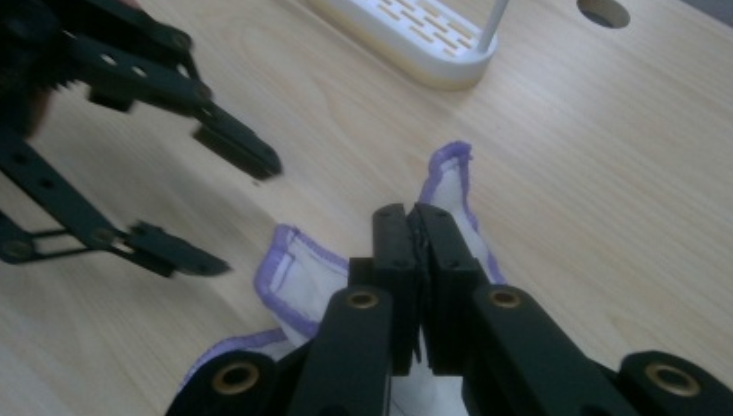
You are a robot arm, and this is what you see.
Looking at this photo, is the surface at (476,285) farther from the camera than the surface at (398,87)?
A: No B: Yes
A
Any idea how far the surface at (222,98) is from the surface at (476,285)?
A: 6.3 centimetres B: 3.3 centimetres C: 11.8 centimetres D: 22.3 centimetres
D
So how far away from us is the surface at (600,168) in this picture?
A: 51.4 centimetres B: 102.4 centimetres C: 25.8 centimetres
C
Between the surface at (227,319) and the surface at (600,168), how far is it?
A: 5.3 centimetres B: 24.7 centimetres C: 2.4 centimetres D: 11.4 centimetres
B
